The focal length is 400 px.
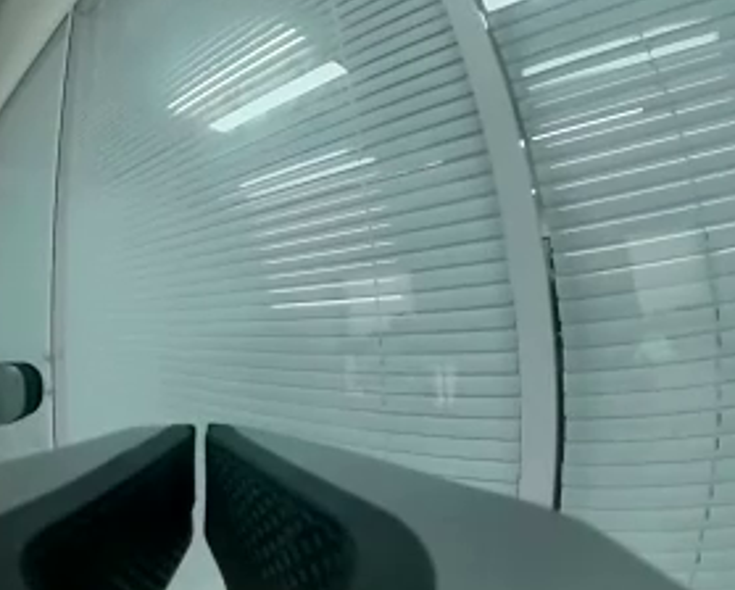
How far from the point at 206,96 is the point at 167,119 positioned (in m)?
0.116

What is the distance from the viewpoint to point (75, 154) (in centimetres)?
81.5

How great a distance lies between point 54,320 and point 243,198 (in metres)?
0.724

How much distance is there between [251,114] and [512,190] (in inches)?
15.95

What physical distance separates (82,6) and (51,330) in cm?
106.8

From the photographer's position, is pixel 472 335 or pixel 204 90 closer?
pixel 472 335

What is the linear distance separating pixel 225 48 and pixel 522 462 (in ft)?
2.378

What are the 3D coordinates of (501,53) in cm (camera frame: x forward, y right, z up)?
(39.7, 15.8, 24.5)

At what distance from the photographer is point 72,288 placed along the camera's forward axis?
2.627 ft

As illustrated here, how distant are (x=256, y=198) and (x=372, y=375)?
0.299m

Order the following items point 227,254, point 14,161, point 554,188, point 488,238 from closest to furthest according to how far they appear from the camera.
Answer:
point 554,188 < point 488,238 < point 227,254 < point 14,161

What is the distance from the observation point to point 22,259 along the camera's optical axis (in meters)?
0.957

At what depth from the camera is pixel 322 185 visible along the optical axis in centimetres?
51.6

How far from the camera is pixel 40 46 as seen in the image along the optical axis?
97.4cm

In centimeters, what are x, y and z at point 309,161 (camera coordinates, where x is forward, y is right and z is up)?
(52.2, -7.2, 18.0)

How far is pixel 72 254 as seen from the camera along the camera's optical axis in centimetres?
80.5

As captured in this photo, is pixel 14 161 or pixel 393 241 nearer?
pixel 393 241

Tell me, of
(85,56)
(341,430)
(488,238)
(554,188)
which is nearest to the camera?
(554,188)

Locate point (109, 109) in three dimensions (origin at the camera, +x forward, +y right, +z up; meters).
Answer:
(0.749, -0.597, 0.452)

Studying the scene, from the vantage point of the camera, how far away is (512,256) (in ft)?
1.235

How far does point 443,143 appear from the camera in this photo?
1.473 ft

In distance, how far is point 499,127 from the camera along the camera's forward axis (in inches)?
14.82

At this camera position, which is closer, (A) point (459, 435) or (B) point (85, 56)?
(A) point (459, 435)
